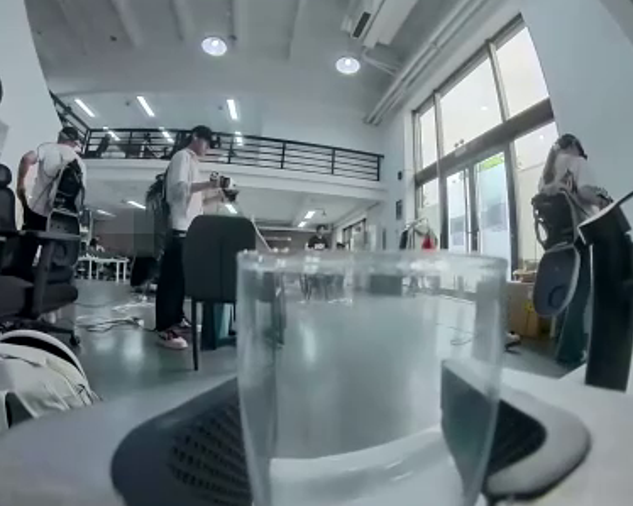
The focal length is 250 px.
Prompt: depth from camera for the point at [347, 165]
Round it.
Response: I'd estimate 613 cm.

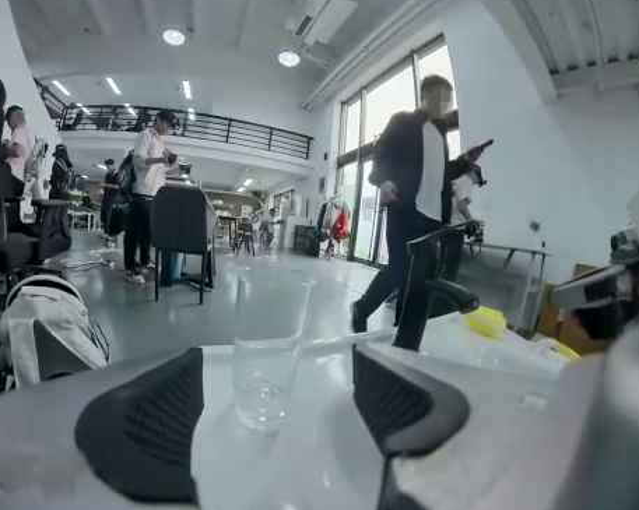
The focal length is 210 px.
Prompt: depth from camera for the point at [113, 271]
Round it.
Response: I'd estimate 150 cm.

